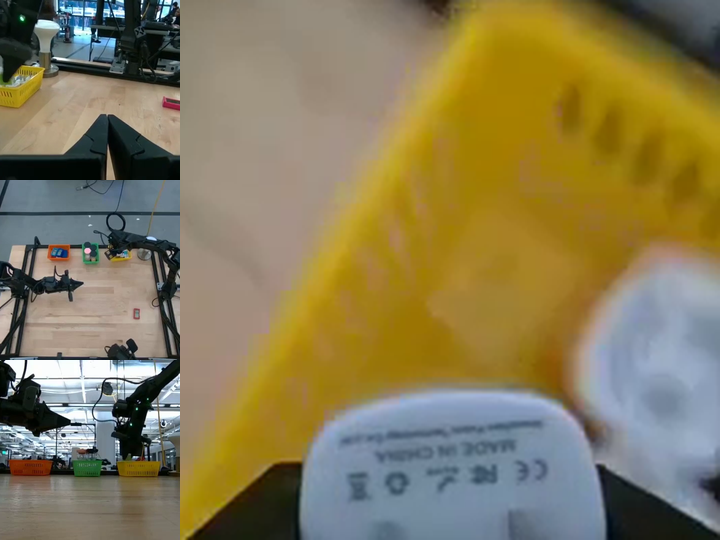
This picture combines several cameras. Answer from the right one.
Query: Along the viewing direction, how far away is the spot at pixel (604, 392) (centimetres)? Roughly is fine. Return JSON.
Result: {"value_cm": 14}
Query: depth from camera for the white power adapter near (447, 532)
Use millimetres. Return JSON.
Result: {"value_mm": 81}
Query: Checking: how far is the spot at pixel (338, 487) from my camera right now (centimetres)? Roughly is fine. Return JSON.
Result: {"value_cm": 8}
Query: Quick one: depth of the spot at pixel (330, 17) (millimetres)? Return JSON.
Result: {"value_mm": 183}
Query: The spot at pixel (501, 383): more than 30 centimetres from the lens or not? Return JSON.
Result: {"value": false}
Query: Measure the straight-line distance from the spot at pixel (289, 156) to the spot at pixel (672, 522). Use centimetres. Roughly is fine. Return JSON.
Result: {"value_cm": 12}
